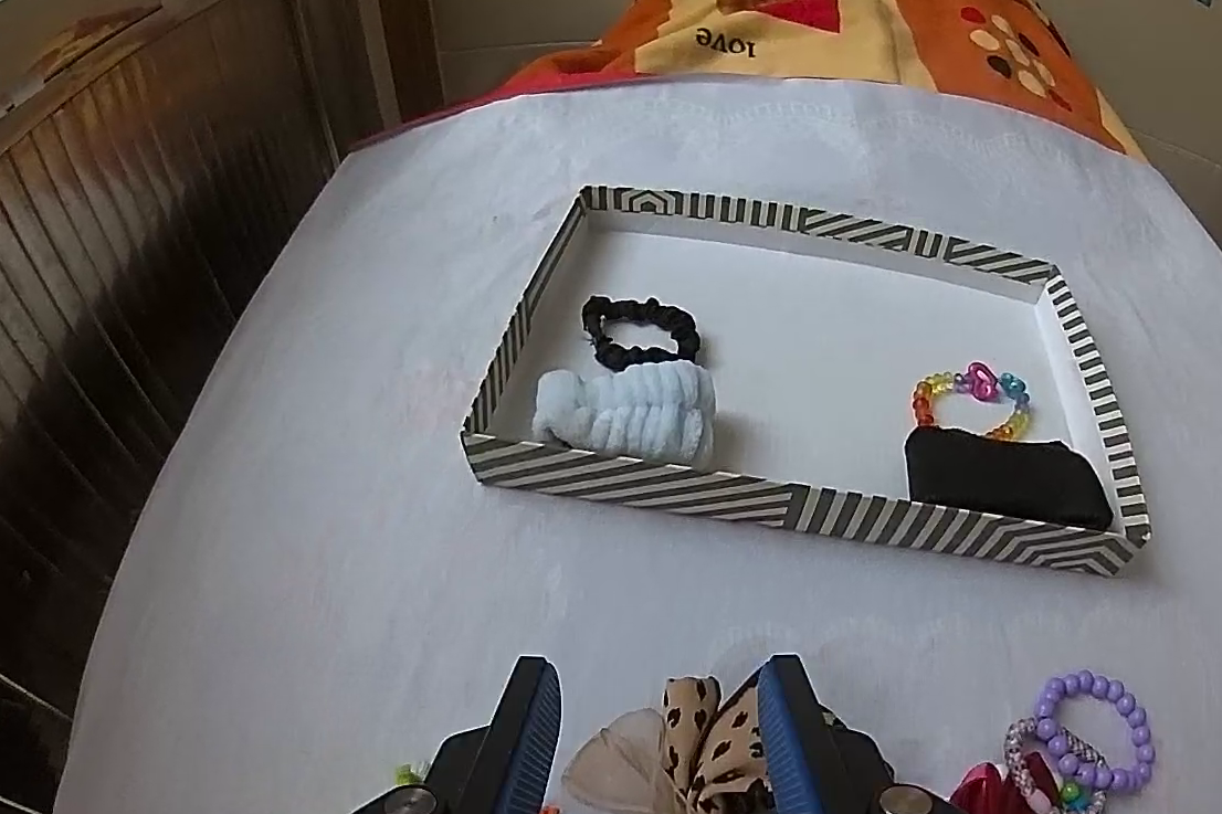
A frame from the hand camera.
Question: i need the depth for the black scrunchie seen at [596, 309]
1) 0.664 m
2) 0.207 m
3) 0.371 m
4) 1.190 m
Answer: 3

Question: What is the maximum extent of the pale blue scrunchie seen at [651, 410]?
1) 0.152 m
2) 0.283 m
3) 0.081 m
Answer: 3

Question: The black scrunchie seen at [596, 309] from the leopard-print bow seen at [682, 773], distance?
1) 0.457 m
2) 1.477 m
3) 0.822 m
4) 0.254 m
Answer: 4

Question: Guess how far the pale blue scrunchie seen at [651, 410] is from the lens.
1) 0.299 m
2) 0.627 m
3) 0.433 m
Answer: 1

